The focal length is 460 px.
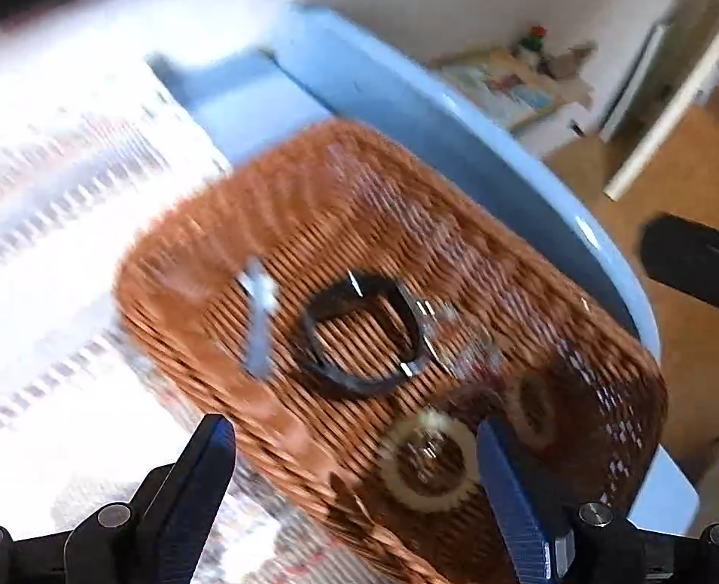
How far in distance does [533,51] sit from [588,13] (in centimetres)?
28.6

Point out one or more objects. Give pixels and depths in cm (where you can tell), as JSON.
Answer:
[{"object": "basket", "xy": [220, 237], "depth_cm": 26.2}, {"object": "black band", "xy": [359, 339]}, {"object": "toothed pale ring", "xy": [427, 466]}]

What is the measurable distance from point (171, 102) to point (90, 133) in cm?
7.7

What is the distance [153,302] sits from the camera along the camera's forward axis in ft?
0.711

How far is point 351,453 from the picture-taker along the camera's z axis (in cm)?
24.5

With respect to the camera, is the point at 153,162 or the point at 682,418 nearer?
the point at 153,162

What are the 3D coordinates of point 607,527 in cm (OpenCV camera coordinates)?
(4.5, 4.2, 6.7)

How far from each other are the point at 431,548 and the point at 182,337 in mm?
173

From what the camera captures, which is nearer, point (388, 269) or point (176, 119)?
point (388, 269)

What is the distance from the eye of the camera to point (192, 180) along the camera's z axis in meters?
0.331

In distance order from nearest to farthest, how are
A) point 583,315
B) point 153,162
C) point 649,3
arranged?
point 583,315 → point 153,162 → point 649,3

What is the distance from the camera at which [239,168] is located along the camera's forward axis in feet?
0.850

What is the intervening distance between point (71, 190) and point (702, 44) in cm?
227.4

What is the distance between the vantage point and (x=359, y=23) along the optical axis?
0.492 meters

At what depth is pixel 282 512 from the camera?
0.236 metres

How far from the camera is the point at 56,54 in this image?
0.923ft

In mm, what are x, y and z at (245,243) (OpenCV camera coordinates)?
(-70, -30, 281)

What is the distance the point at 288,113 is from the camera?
0.384m
